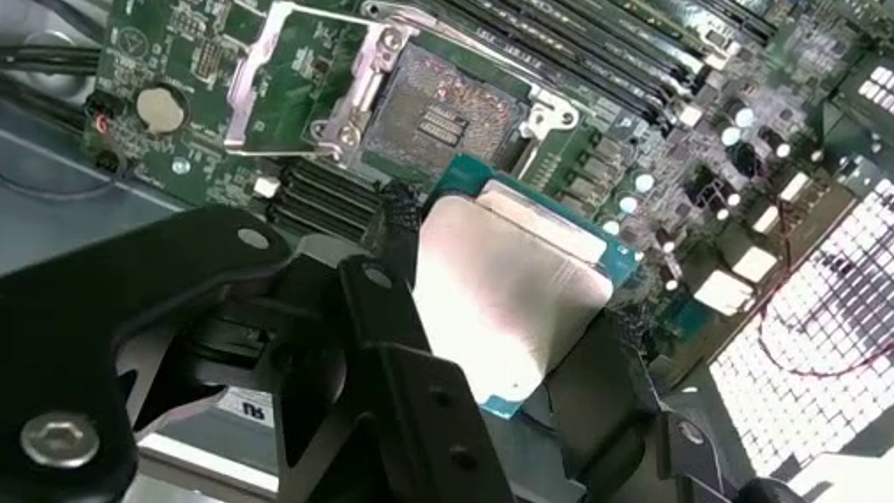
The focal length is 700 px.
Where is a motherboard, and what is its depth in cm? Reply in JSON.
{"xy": [635, 62], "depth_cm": 29.0}
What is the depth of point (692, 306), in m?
0.36
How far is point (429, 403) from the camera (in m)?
0.08
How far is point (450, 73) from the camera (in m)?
0.29
